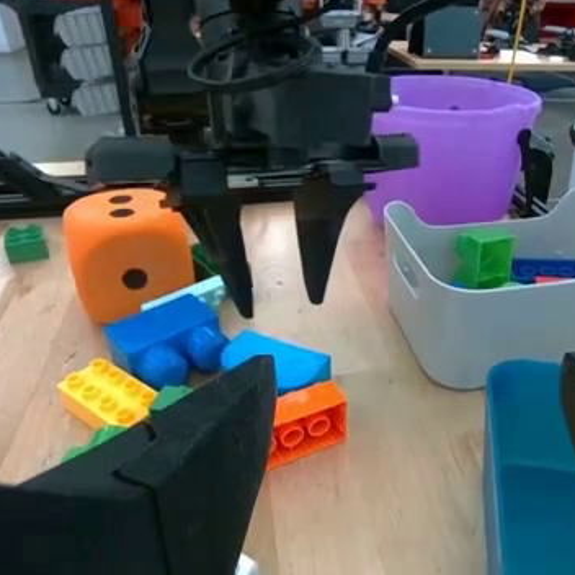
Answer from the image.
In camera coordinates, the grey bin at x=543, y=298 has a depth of 11.9 in.
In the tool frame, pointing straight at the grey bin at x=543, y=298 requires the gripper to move down.
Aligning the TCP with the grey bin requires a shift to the right.
